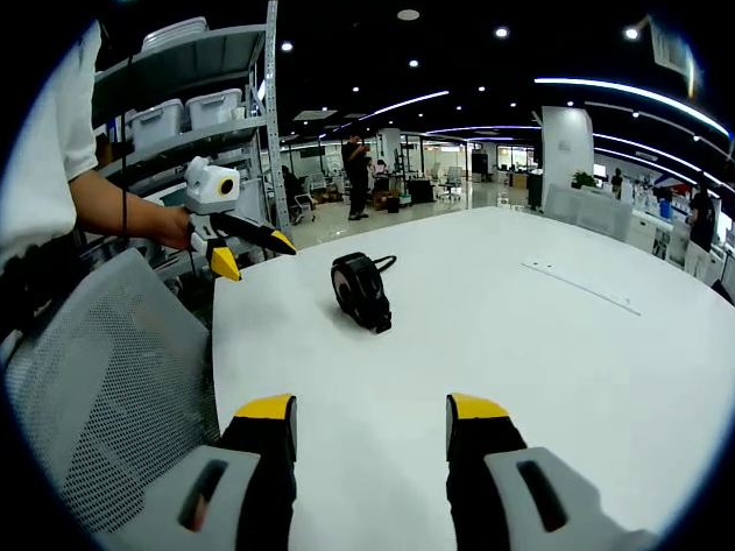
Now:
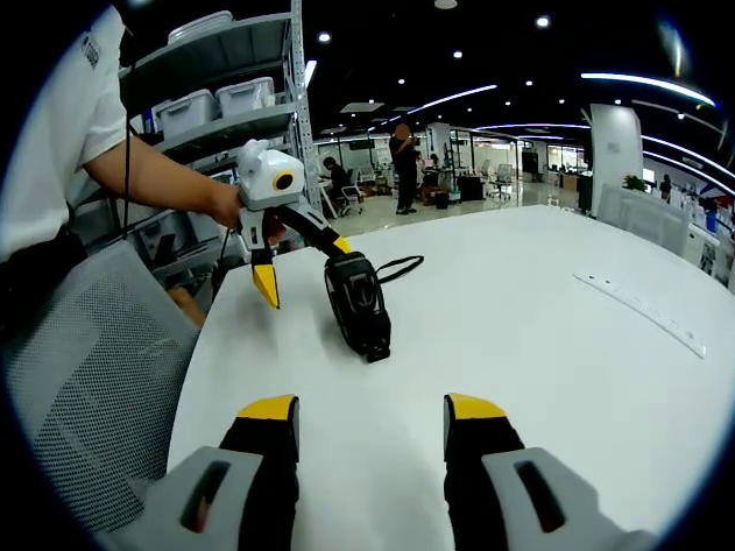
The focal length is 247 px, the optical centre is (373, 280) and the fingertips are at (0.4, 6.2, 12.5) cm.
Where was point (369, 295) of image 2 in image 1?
[376, 282]
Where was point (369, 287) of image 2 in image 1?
[374, 277]
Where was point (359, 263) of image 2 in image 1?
[364, 260]
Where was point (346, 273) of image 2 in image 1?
[356, 267]
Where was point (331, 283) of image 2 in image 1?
[343, 277]
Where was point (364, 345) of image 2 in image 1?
[372, 322]
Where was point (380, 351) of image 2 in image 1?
[385, 323]
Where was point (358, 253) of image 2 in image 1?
[360, 253]
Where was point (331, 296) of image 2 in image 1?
[338, 288]
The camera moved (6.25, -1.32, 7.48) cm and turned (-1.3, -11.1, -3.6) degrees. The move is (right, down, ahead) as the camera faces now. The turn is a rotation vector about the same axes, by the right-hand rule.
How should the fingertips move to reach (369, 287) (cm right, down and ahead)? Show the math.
Match in image 1: (374, 277)
Lens distortion: small
Corrected for the turn = (374, 277) rotated by (1.3, 11.1, 3.6) degrees = (423, 273)
Parallax in x = 423 − 369 = 54 px
Pixels from centre = 423 − 373 = 50 px
Depth = (focal length × move right − pixels from centre × move ahead) ÷ parallax = (247 × 6.25 − 50 × 7.48) ÷ 54 = (1543.75 − 374) ÷ 54 = 1169.75 ÷ 54 = 21.7 cm
Right of the camera = (x − centre x) × depth ÷ focal length = (369 − 373) × 21.7 ÷ 247 = -0.4 cm
Down from the camera = (y − centre y) × depth ÷ focal length = (287 − 280) × 21.7 ÷ 247 = 0.6 cm
Offset = (right, down, depth) − fingertips = (-0.4, 0.6, 21.7) − (0.4, 6.2, 12.5) = (-0.8, -5.6, 9.2) cm
Between the fingers? no
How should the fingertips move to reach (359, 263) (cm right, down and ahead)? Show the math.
Match in image 1: (364, 260)
Lens distortion: small
Corrected for the turn = (364, 260) rotated by (1.3, 11.1, 3.6) degrees = (414, 255)
Parallax in x = 414 − 359 = 55 px
Pixels from centre = 414 − 373 = 41 px
Depth = (focal length × move right − pixels from centre × move ahead) ÷ parallax = (247 × 6.25 − 41 × 7.48) ÷ 55 = (1543.75 − 306.68) ÷ 55 = 1237.07 ÷ 55 = 22.5 cm
Right of the camera = (x − centre x) × depth ÷ focal length = (359 − 373) × 22.5 ÷ 247 = -1.3 cm
Down from the camera = (y − centre y) × depth ÷ focal length = (263 − 280) × 22.5 ÷ 247 = -1.5 cm
Offset = (right, down, depth) − fingertips = (-1.3, -1.5, 22.5) − (0.4, 6.2, 12.5) = (-1.7, -7.7, 10.0) cm
Between the fingers? no
